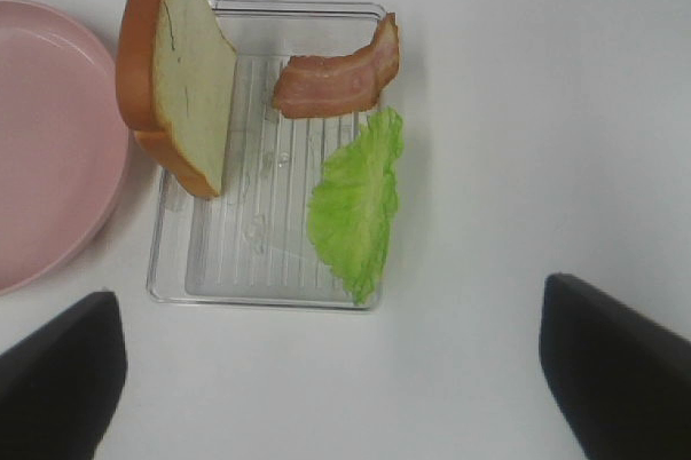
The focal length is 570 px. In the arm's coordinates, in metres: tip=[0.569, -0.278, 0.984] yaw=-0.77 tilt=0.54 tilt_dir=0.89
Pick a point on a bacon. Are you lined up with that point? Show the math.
Bacon: pixel (317, 86)
Where the gripper would land: (335, 290)
Offset right in the picture ≈ -0.011 m
Offset up in the picture ≈ 0.139 m
Picture right, in the arm's axes = (cos(yaw), sin(yaw)) = (cos(-0.77), sin(-0.77)) = (0.718, -0.696)
Picture up, in the arm's axes = (-sin(yaw), cos(yaw)) = (0.696, 0.718)
Move = offset right × picture right + offset up × picture up = -0.011 × (0.718, -0.696) + 0.139 × (0.696, 0.718) = (0.089, 0.107) m
Goal = tip + move = (0.569, -0.278) + (0.089, 0.107) = (0.658, -0.171) m
Distance to move = √(0.089² + 0.107²) = 0.139 m
Lined up (within 0.02 m)? 0.139 ≥ 0.02, so no
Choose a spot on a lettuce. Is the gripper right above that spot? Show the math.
Lettuce: pixel (353, 205)
Where the gripper would land: (335, 290)
Offset right in the picture ≈ 0.011 m
Offset up in the picture ≈ 0.053 m
Picture right, in the arm's axes = (cos(yaw), sin(yaw)) = (cos(-0.77), sin(-0.77)) = (0.718, -0.696)
Picture up, in the arm's axes = (-sin(yaw), cos(yaw)) = (0.696, 0.718)
Move = offset right × picture right + offset up × picture up = 0.011 × (0.718, -0.696) + 0.053 × (0.696, 0.718) = (0.045, 0.030) m
Goal = tip + move = (0.569, -0.278) + (0.045, 0.030) = (0.614, -0.248) m
Distance to move = √(0.045² + 0.030²) = 0.054 m
Lined up (within 0.02 m)? 0.054 ≥ 0.02, so no
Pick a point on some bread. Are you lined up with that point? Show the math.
Bread: pixel (175, 63)
Where the gripper would land: (335, 290)
Offset right in the picture ≈ -0.080 m
Offset up in the picture ≈ 0.116 m
Picture right, in the arm's axes = (cos(yaw), sin(yaw)) = (cos(-0.77), sin(-0.77)) = (0.718, -0.696)
Picture up, in the arm's axes = (-sin(yaw), cos(yaw)) = (0.696, 0.718)
Move = offset right × picture right + offset up × picture up = -0.080 × (0.718, -0.696) + 0.116 × (0.696, 0.718) = (0.023, 0.139) m
Goal = tip + move = (0.569, -0.278) + (0.023, 0.139) = (0.592, -0.139) m
Distance to move = √(0.023² + 0.139²) = 0.141 m
Lined up (within 0.02 m)? 0.141 ≥ 0.02, so no
